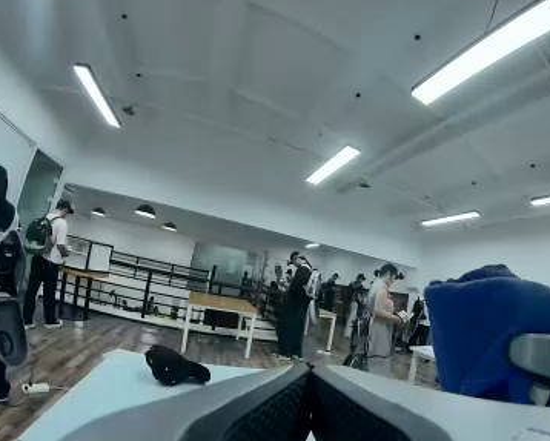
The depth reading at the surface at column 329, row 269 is five hundred seventy-six centimetres.
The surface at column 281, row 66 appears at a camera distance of two hundred sixty centimetres.
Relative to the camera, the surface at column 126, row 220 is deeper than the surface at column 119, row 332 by three hundred twenty centimetres.
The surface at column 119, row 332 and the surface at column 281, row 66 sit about four hundred ten centimetres from each other.
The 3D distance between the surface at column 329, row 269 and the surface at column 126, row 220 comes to five hundred sixty-six centimetres.
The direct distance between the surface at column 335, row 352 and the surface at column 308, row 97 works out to four hundred twenty-four centimetres.
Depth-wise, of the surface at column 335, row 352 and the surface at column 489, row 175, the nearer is the surface at column 489, row 175.
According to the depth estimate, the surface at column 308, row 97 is two hundred ninety-four centimetres from the camera.
